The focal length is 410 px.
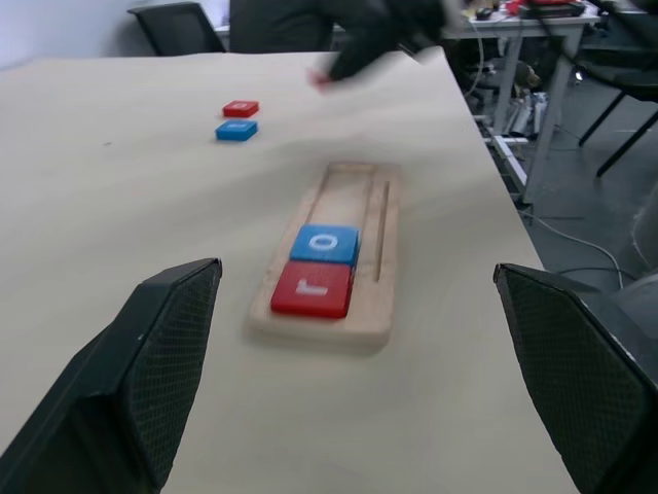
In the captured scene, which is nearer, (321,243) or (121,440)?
(121,440)

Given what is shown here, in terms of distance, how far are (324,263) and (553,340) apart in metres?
0.116

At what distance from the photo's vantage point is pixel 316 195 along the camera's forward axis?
0.253m

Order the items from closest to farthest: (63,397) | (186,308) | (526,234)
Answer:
(63,397)
(186,308)
(526,234)

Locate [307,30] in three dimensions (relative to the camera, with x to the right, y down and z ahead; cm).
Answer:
(-5.5, -56.7, 102.8)

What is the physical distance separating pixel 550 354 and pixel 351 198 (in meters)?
0.185

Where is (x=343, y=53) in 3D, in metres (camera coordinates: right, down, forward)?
(0.011, -0.148, 0.301)

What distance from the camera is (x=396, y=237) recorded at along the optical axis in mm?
206

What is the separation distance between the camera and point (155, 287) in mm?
72

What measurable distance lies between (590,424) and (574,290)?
22 millimetres

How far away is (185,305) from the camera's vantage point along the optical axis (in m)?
0.076

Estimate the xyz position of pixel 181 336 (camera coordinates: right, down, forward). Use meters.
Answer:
(-0.027, 0.016, 0.073)

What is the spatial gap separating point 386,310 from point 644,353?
0.107 metres

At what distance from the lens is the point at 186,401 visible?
2.99 inches

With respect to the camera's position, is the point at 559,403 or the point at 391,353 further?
the point at 391,353

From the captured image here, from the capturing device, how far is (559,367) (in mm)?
73

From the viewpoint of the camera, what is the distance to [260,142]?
35.0 cm

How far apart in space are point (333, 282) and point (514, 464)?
0.094 m

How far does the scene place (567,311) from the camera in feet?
0.235

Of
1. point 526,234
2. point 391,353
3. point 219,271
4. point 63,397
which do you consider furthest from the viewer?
point 526,234

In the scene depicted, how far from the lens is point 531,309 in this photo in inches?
3.32

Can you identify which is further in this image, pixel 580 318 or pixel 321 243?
pixel 321 243
